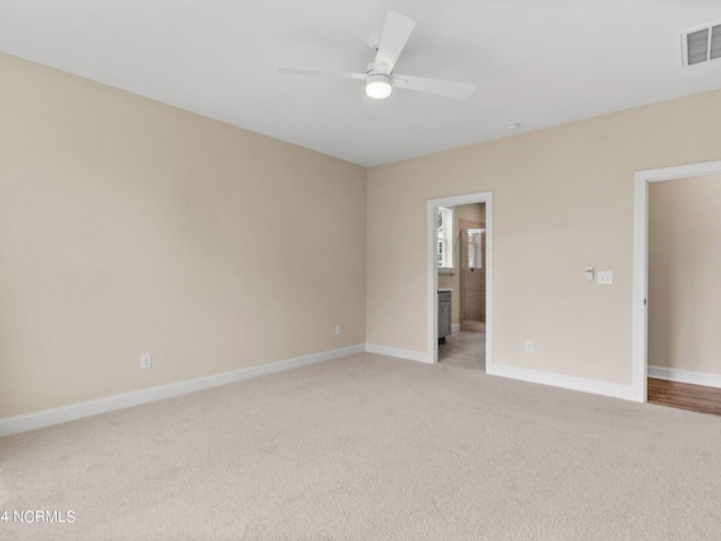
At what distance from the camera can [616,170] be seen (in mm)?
3702

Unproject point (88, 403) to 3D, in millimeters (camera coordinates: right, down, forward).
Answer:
(-2153, 1053, 3211)

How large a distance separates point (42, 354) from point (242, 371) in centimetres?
174

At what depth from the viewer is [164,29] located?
8.29 ft

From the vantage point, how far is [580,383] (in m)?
3.88

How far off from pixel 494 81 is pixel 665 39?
1.08 metres

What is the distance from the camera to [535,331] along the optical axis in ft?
13.8

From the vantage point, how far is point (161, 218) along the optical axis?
366cm

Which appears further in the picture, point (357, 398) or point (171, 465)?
point (357, 398)

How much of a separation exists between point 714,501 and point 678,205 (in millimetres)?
3359

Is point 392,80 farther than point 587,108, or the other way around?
point 587,108

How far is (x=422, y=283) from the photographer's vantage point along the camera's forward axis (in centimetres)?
517

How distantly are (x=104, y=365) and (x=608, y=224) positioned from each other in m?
4.61

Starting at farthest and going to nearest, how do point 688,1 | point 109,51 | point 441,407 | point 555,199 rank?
1. point 555,199
2. point 441,407
3. point 109,51
4. point 688,1

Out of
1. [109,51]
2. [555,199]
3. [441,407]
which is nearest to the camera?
[109,51]

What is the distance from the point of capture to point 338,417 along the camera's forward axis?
3.19m

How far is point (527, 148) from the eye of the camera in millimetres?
4261

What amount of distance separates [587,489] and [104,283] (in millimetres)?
3660

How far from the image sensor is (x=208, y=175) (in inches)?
157

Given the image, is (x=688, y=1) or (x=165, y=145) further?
(x=165, y=145)

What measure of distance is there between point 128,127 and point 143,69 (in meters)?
0.60

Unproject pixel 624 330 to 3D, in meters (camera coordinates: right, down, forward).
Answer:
(2.42, 0.55, 3.64)

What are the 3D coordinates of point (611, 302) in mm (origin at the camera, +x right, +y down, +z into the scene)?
(2352, 297, 3714)
